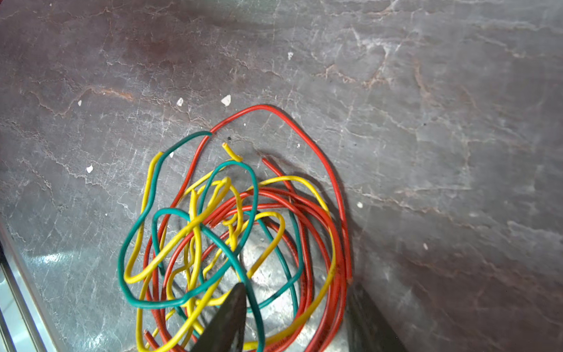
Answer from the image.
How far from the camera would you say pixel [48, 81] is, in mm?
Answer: 298 mm
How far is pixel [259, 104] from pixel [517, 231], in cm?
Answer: 16.6 cm
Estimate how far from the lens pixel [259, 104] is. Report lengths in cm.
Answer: 17.6 cm
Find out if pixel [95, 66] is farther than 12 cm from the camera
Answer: yes
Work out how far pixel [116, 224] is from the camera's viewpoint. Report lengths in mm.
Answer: 212 mm
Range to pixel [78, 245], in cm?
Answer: 22.5 cm
